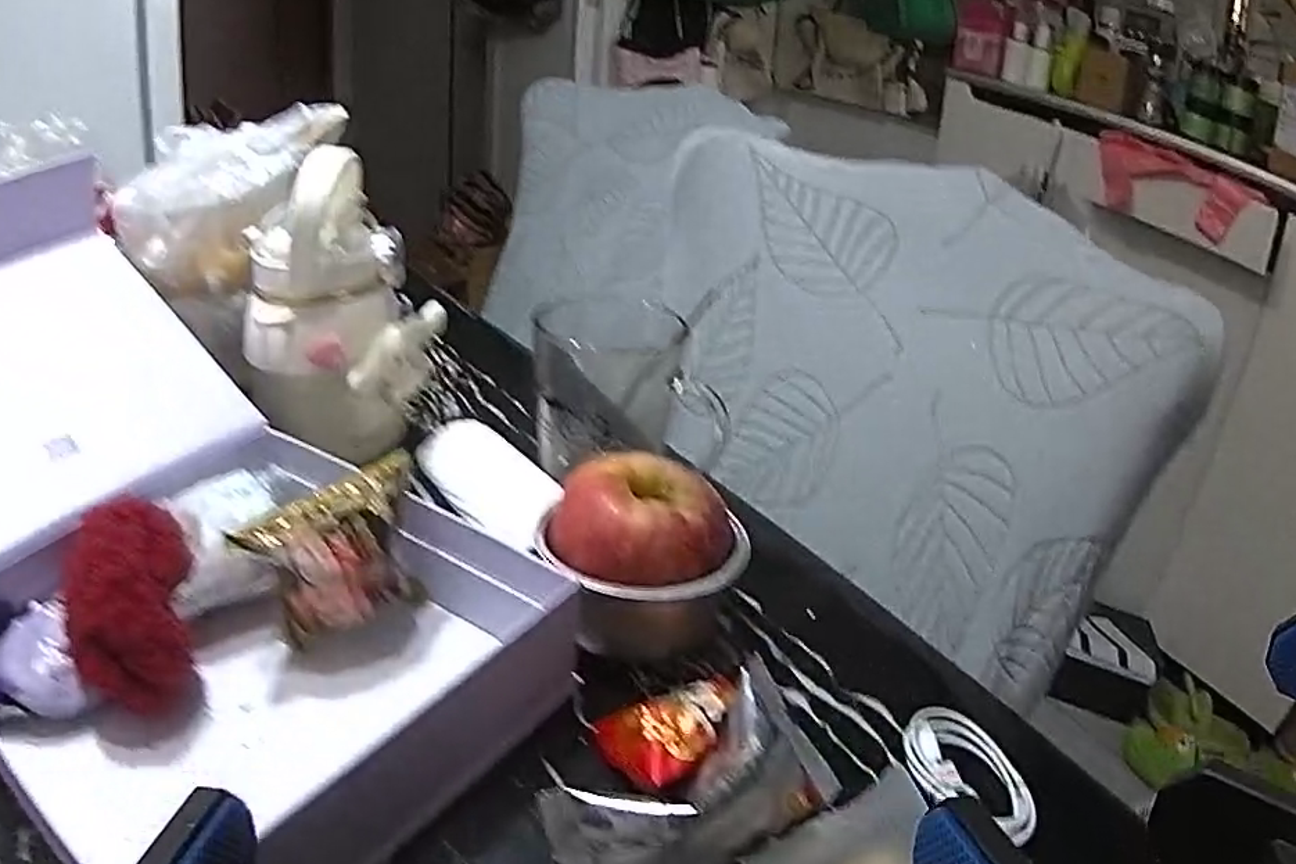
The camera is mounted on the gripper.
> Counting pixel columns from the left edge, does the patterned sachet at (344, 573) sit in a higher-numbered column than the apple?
no
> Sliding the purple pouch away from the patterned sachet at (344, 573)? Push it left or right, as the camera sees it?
left
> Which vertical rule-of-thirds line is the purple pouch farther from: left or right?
right
